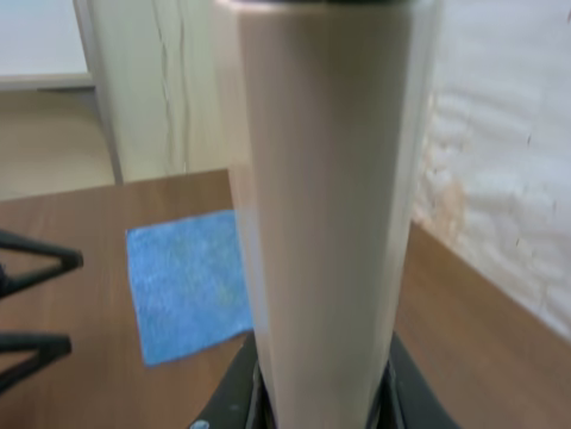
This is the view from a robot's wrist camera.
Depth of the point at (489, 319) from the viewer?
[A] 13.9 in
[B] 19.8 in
[B]
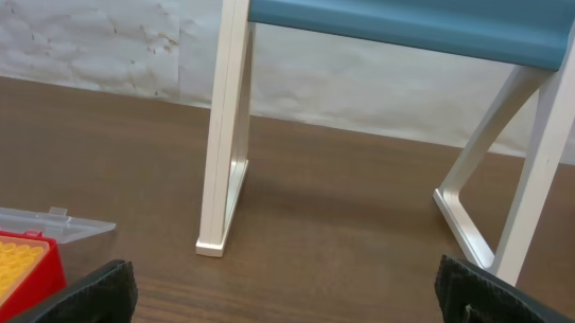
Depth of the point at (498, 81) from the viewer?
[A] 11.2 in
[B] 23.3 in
[B]
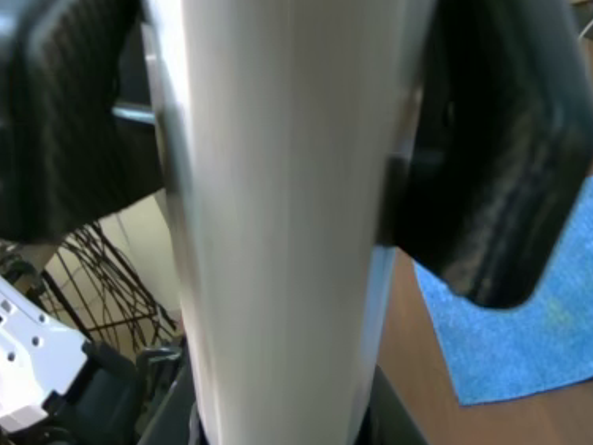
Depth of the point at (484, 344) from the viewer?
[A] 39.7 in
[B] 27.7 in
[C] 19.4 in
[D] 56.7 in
[C]
